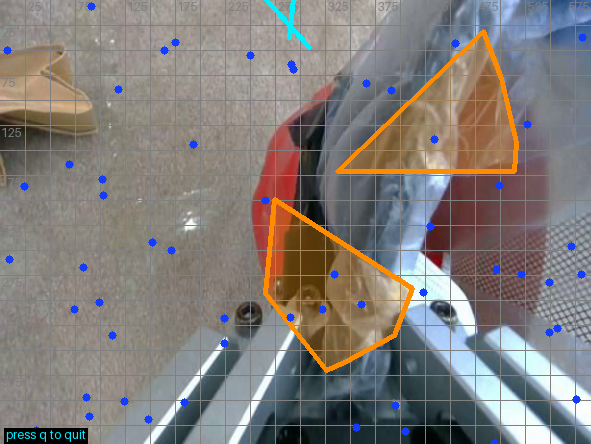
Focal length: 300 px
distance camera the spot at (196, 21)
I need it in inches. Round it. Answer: approximately 17 in
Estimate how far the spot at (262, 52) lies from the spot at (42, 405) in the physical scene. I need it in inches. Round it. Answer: approximately 17 in
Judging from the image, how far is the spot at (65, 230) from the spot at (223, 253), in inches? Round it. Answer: approximately 7 in
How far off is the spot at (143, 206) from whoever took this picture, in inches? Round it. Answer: approximately 15 in
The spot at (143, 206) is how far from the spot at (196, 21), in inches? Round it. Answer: approximately 9 in
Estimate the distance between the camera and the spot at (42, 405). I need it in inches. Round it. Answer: approximately 12 in
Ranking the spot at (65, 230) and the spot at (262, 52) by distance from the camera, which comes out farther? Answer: the spot at (262, 52)
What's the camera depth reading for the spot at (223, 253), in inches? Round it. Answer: approximately 16 in
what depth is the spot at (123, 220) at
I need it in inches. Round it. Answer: approximately 14 in
